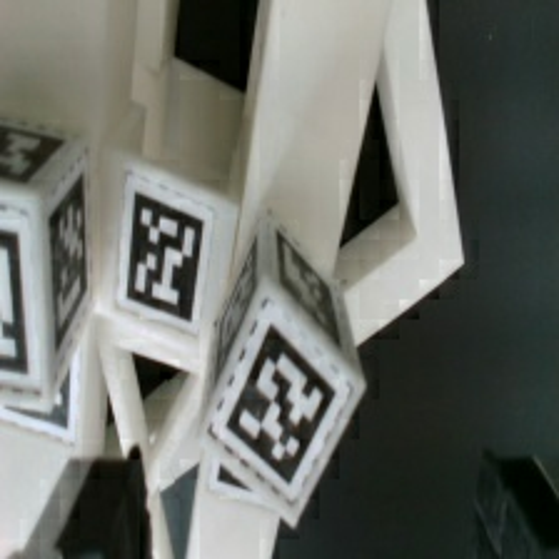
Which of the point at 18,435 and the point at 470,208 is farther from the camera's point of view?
the point at 470,208

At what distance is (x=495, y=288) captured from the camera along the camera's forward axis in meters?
0.24

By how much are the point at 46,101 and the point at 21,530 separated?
0.09m

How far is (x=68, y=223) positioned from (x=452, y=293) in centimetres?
21.2

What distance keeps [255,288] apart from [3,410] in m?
0.10

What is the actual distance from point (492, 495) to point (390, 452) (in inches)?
7.50

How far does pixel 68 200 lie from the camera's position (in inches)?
3.78

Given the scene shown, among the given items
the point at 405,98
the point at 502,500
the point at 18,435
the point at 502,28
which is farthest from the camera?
the point at 502,28

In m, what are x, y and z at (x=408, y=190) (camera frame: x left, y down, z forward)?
(-0.062, -0.024, 0.196)

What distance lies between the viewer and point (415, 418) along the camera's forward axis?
260 mm

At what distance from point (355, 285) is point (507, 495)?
0.421 ft

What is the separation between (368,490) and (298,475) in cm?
18.8

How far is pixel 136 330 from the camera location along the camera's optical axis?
12.4 centimetres

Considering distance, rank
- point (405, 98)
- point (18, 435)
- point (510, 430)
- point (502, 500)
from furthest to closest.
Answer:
point (510, 430) → point (405, 98) → point (18, 435) → point (502, 500)

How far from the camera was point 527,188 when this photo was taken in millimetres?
228

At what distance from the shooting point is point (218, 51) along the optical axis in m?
0.20

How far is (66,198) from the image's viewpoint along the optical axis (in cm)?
9.5

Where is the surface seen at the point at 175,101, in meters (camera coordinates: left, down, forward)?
(0.054, -0.049, 0.199)

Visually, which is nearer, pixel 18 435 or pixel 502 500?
pixel 502 500

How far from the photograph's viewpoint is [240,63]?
0.20m

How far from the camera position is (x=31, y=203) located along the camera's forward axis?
82 millimetres

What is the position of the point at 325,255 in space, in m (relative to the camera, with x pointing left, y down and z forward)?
(-0.013, -0.003, 0.120)

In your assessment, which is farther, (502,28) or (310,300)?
(502,28)
